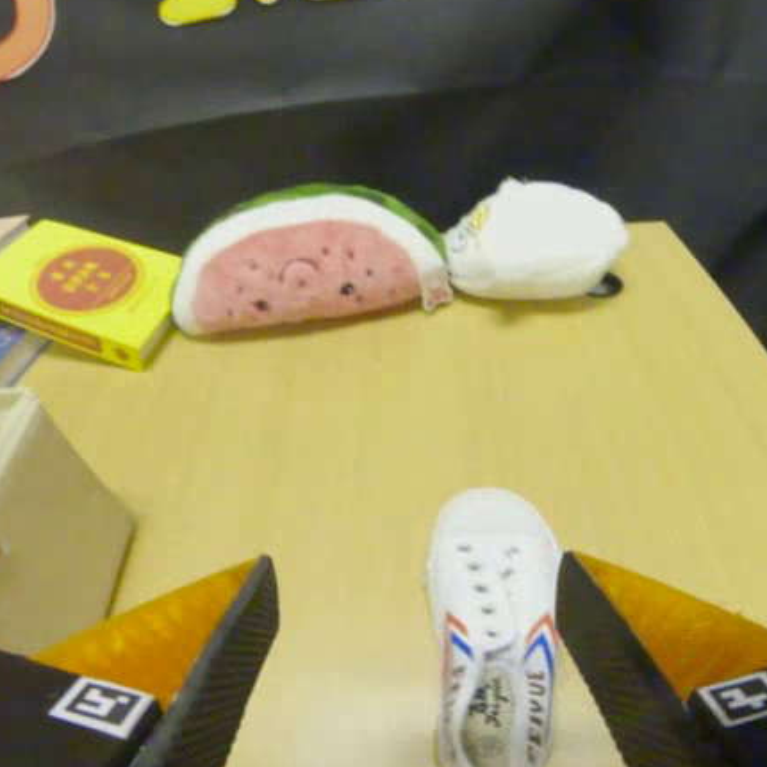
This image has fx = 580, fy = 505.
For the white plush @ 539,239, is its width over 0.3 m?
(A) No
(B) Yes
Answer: (A) No
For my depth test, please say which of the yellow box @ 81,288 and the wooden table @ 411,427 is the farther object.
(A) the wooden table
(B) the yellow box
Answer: (B) the yellow box
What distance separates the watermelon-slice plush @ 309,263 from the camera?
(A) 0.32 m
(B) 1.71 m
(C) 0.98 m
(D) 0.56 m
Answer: (D) 0.56 m
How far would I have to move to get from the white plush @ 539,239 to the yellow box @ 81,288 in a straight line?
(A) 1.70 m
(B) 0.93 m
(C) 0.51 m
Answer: (C) 0.51 m
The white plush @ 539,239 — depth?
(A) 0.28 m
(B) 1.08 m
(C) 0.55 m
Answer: (C) 0.55 m
